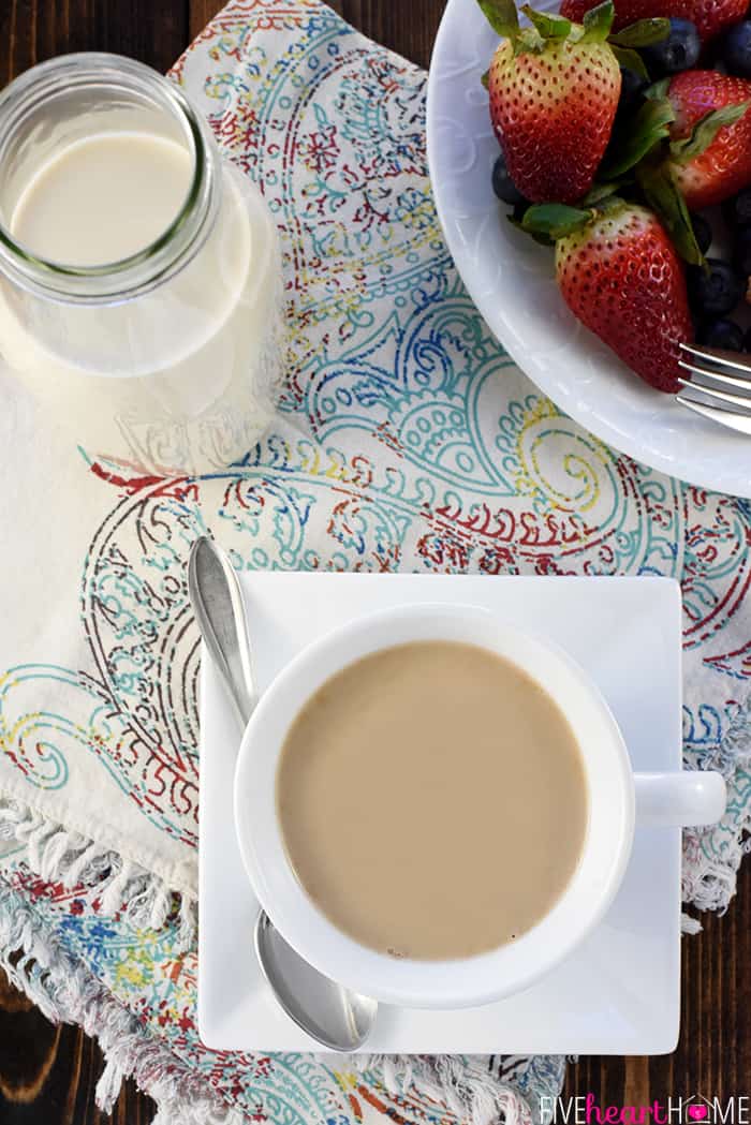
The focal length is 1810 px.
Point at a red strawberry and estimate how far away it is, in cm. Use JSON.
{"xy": [622, 282], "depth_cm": 49.8}
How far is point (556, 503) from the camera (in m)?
0.548
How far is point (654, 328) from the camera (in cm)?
50.6
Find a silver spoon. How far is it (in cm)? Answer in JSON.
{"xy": [237, 680], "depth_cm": 50.7}
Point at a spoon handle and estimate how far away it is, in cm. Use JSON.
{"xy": [222, 621], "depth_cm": 51.3}
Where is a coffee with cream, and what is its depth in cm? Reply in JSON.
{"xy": [431, 801], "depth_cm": 48.2}
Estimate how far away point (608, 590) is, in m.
0.513
